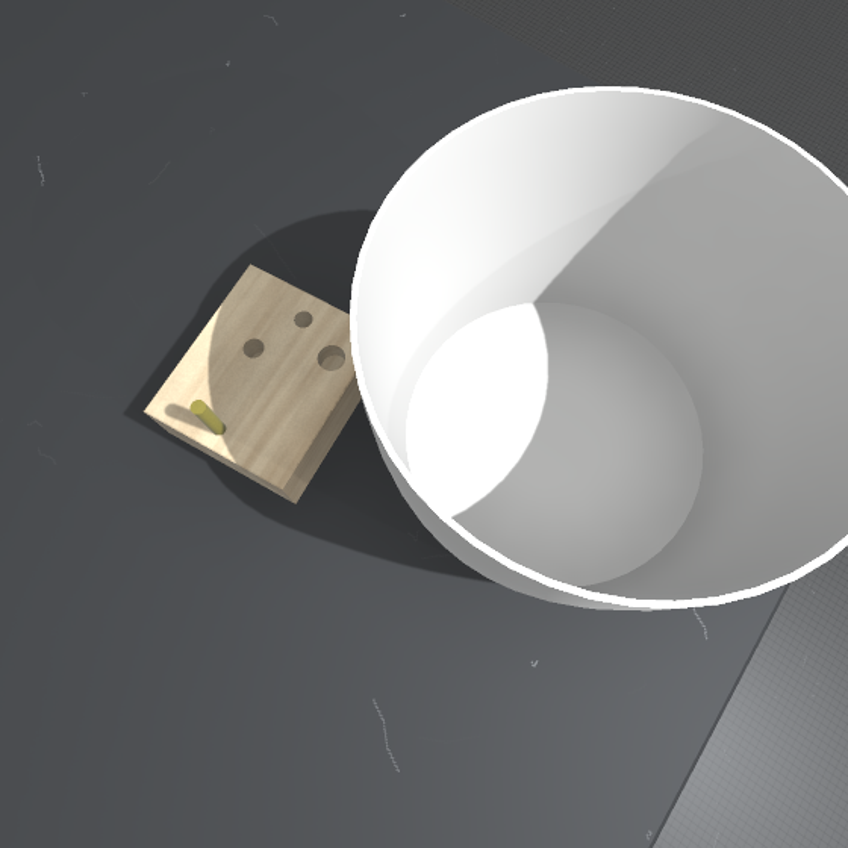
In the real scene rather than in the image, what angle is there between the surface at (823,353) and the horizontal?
around 86 degrees
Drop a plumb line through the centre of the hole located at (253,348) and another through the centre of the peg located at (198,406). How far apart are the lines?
around 34 millimeters
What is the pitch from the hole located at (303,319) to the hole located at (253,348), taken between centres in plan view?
around 22 millimeters
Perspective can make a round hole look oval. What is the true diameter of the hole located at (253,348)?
around 8 millimeters
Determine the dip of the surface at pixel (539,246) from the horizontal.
around 83 degrees
